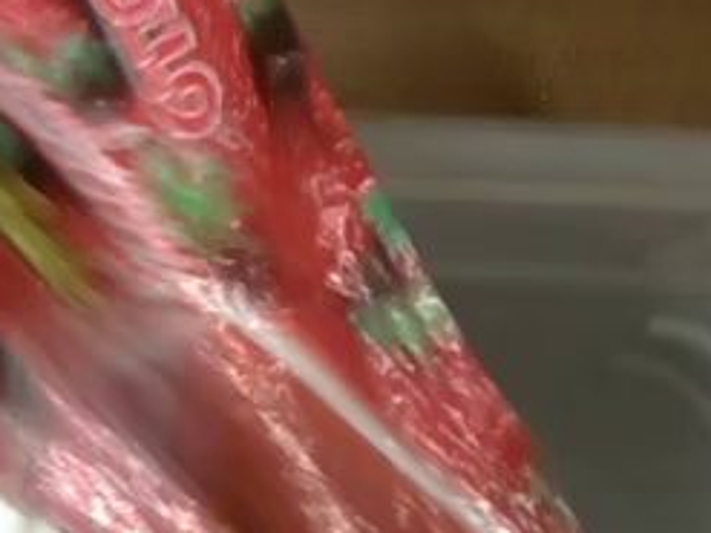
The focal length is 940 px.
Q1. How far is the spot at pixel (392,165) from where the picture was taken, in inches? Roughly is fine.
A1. approx. 9 inches

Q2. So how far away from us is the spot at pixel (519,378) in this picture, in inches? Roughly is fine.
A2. approx. 8 inches

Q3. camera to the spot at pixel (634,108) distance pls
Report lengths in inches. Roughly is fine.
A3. approx. 9 inches

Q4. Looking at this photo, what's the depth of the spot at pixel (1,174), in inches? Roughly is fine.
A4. approx. 3 inches

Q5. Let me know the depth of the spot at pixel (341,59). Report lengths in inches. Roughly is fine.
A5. approx. 9 inches

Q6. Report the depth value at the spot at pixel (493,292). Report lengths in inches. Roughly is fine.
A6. approx. 9 inches

